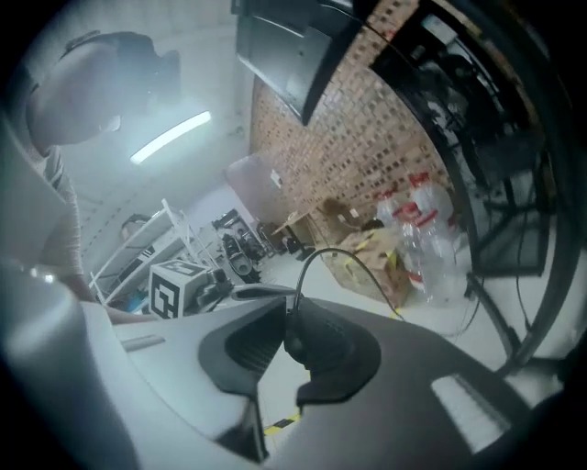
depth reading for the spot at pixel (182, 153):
6 feet
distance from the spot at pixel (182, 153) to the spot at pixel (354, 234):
10 feet
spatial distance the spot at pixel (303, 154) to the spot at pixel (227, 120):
6 feet
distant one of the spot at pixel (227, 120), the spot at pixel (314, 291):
the spot at pixel (227, 120)
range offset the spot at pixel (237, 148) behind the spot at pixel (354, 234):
5 feet
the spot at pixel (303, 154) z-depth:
5 feet
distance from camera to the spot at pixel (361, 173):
4 feet
